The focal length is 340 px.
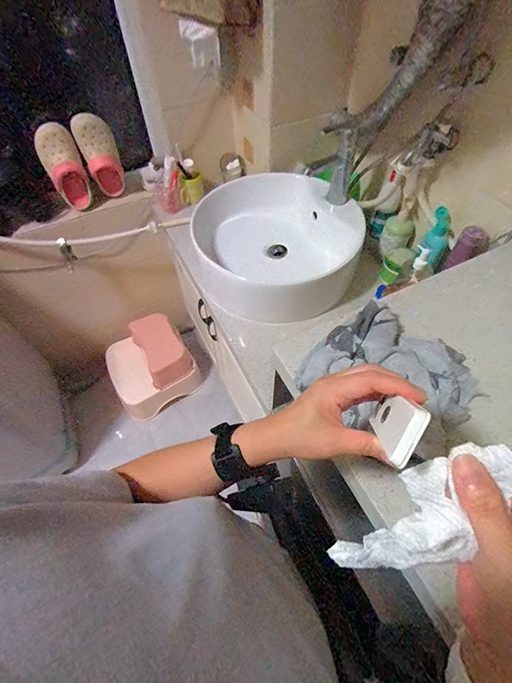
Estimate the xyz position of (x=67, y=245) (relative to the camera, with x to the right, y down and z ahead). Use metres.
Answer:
(-0.630, -0.321, 1.135)

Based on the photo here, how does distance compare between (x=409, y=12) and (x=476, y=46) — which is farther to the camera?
(x=409, y=12)

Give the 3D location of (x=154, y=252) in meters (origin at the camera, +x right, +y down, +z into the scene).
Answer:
(-0.415, -0.364, 1.383)

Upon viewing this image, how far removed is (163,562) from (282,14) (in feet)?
3.466

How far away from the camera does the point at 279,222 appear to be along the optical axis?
0.992 meters

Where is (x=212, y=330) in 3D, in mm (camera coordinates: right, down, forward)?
(-142, -35, 1109)

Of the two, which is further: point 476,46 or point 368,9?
point 368,9

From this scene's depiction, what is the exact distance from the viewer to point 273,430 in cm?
31.5

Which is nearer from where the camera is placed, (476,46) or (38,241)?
(476,46)

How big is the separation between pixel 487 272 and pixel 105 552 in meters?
0.737

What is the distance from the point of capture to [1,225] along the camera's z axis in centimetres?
116.9

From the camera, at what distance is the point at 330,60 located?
89.7 centimetres

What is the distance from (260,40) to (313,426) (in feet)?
3.249

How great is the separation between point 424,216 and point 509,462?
2.800ft

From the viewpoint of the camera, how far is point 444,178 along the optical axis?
2.667 feet

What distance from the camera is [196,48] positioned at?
839 mm

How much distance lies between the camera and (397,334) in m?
0.523

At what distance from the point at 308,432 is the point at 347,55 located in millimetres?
1060

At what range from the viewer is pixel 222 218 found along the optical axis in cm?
101.5

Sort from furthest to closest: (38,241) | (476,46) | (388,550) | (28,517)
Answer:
1. (38,241)
2. (476,46)
3. (388,550)
4. (28,517)

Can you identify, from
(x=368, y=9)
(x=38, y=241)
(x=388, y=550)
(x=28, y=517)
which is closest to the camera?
(x=28, y=517)

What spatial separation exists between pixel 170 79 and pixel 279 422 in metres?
1.096

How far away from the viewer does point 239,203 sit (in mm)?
1006
